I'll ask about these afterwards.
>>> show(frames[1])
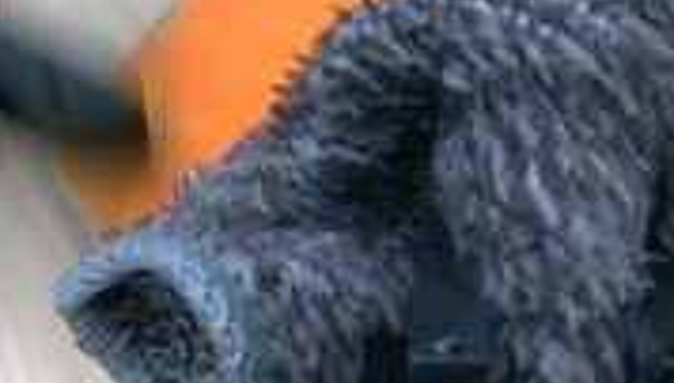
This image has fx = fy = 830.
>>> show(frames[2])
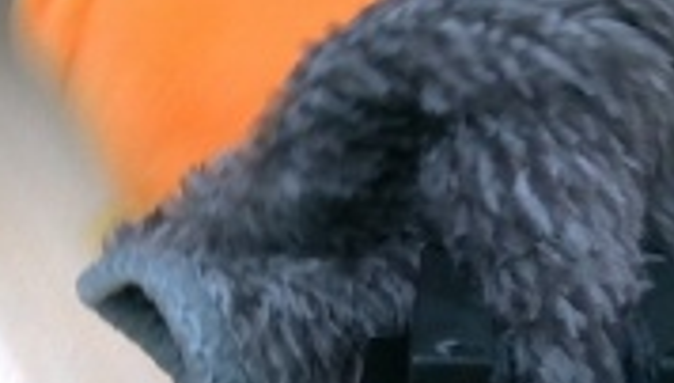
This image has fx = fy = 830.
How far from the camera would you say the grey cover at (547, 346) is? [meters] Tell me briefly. I'd estimate 0.074 metres.
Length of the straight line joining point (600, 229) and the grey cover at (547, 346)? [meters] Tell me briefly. My estimate is 0.012 metres.
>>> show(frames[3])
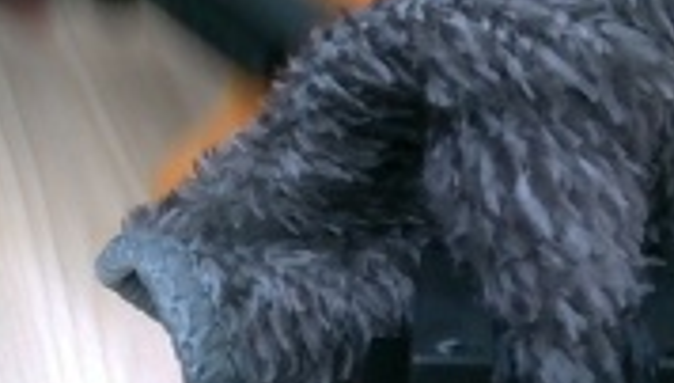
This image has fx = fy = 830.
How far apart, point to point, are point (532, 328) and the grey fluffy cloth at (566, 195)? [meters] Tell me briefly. 0.013 metres
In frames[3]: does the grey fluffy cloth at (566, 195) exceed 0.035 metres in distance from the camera Yes.
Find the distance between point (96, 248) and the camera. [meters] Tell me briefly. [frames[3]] About 0.230 metres from the camera.
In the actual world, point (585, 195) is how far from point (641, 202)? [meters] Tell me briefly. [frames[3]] The distance is about 0.007 metres.
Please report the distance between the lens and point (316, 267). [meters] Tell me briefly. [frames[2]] It's roughly 0.092 metres from the lens.
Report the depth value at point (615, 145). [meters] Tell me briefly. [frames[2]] 0.078 metres, roughly.
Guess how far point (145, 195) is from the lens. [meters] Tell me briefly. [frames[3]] Somewhere near 0.241 metres.
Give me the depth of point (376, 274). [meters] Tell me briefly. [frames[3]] It's about 0.092 metres away.
